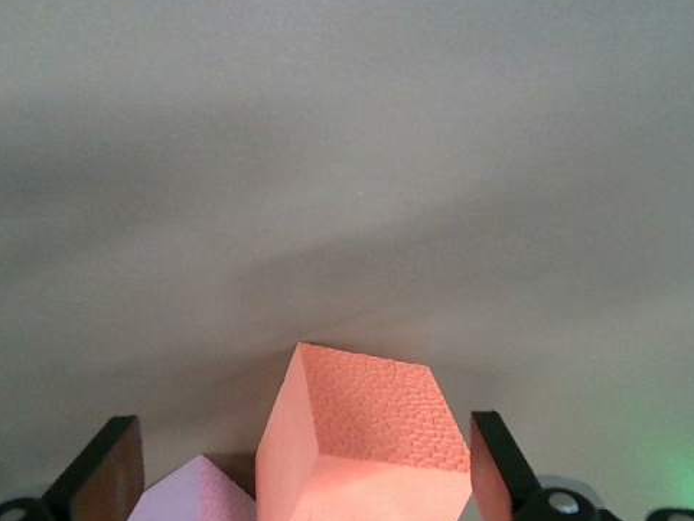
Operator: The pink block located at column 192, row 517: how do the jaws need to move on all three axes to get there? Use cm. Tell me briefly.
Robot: About 4.7 centimeters left, 6.1 centimeters down and 4.2 centimeters forward.
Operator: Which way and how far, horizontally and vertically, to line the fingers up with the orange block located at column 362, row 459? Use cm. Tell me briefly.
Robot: Approximately 1.6 centimeters right and 1.7 centimeters down.
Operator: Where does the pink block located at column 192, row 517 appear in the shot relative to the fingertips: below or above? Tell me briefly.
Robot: The pink block located at column 192, row 517 appears below the fingertips in the shot.
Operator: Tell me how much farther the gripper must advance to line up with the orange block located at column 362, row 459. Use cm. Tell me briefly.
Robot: 0.8 centimeters or so.
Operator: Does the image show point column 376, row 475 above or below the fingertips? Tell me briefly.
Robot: Point column 376, row 475 appears below the fingertips in the image.
